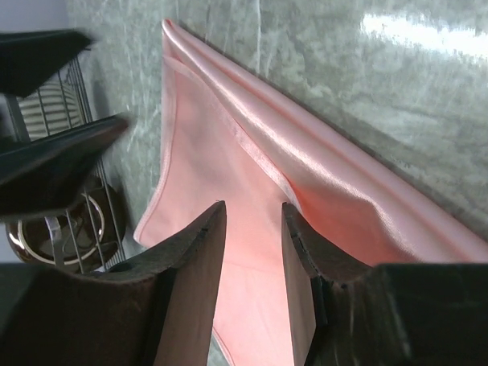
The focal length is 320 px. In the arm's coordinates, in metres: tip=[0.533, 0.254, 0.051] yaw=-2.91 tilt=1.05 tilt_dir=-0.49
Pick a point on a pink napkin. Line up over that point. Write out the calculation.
Pink napkin: at (239, 145)
Going straight down, the gripper lands at: (285, 201)
Gap right in the picture ≈ -0.041 m
Gap up in the picture ≈ 0.023 m
Picture right, in the arm's axes = (cos(yaw), sin(yaw)) = (cos(-2.91), sin(-2.91)) = (-0.973, -0.230)
Picture up, in the arm's axes = (-sin(yaw), cos(yaw)) = (0.230, -0.973)
Move = gap right × picture right + gap up × picture up = -0.041 × (-0.973, -0.230) + 0.023 × (0.230, -0.973) = (0.045, -0.013) m
Goal = tip + move = (0.533, 0.254) + (0.045, -0.013) = (0.578, 0.241) m
Distance to move = √(0.045² + (-0.013)²) = 0.047 m
Lined up before moving (within 0.02 m)? 0.047 ≥ 0.02, so no
